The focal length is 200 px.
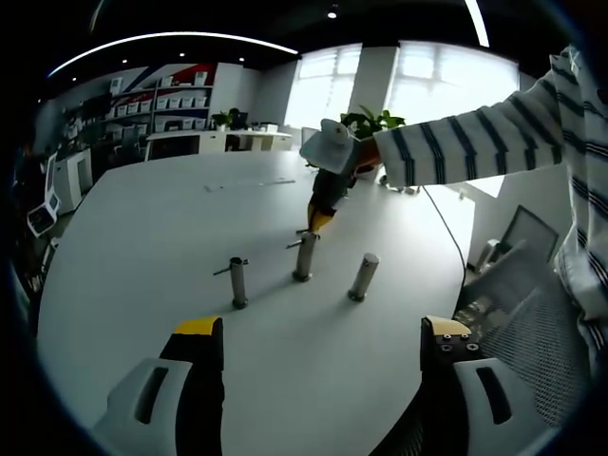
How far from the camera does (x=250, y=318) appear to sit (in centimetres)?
19.6

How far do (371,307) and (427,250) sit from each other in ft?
0.850

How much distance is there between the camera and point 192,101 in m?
3.278

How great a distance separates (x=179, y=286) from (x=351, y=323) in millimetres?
219

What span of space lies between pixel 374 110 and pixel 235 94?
3.745 metres

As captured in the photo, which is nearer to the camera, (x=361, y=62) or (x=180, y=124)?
(x=361, y=62)

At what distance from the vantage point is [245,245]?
1.012 feet

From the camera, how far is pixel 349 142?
0.247m

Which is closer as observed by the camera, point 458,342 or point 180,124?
point 458,342

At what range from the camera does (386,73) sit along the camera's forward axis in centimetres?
203.1

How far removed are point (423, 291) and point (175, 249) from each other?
1.330 ft

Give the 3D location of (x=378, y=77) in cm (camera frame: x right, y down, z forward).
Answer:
(86.5, -219.1, 212.6)

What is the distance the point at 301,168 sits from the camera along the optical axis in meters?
0.852

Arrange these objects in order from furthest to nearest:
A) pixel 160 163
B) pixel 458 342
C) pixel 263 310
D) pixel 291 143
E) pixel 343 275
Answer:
pixel 291 143 → pixel 160 163 → pixel 343 275 → pixel 263 310 → pixel 458 342

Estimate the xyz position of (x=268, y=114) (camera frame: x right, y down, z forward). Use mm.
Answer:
(-1185, -2825, 4135)

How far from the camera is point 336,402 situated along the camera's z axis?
0.430 feet

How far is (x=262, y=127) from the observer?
3.297 meters

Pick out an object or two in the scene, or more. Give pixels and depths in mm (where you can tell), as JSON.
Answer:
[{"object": "table before bright windows", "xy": [256, 218]}, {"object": "white desk", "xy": [205, 142], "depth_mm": 2260}, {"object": "leafy potted plant", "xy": [373, 122], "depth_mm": 818}]
